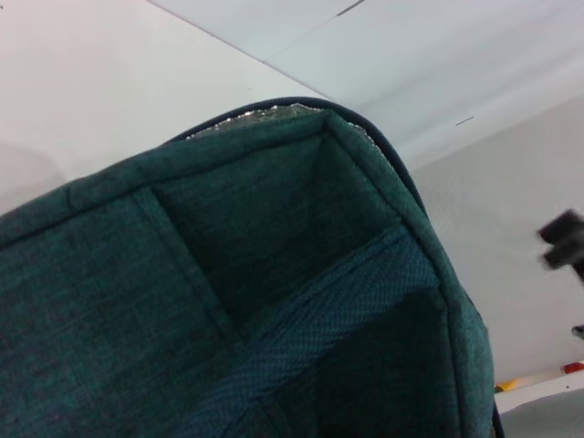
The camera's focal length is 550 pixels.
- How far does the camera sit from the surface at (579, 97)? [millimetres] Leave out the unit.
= 1442
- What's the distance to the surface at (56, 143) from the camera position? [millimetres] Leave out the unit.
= 323
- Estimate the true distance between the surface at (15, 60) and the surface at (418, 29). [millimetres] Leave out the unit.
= 517
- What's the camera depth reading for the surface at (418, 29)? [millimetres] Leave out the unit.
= 698
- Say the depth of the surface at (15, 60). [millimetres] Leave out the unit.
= 319
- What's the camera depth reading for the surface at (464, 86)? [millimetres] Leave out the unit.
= 997
